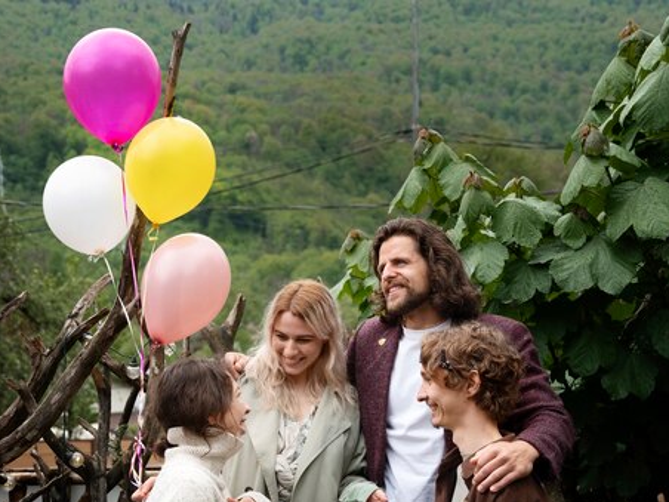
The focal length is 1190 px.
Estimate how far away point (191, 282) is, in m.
3.26
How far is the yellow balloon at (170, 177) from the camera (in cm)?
326.0
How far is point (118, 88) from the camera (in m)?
3.36
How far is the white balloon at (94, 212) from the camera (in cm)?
339.8
